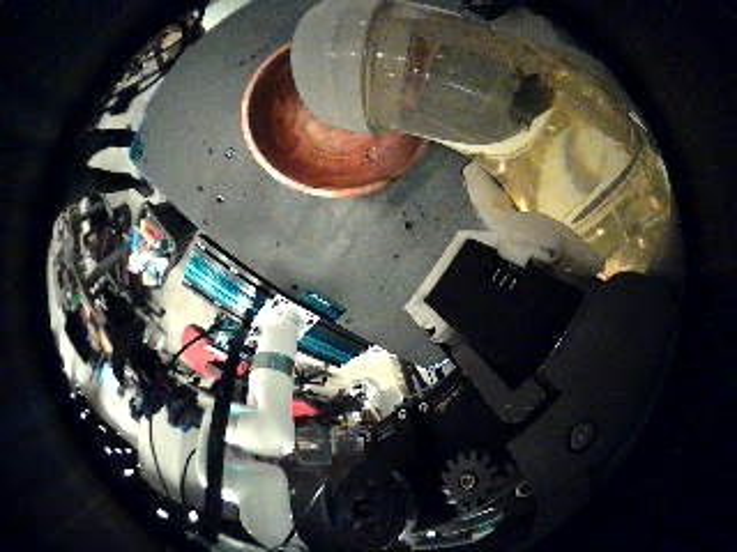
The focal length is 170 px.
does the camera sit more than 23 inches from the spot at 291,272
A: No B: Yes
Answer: A
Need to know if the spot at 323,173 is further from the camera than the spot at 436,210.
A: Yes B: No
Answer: B
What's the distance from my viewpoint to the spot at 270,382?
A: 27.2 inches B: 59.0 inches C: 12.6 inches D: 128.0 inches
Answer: C
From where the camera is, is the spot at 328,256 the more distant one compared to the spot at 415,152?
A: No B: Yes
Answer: B
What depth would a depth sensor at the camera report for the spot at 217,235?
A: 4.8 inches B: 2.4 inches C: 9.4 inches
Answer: C
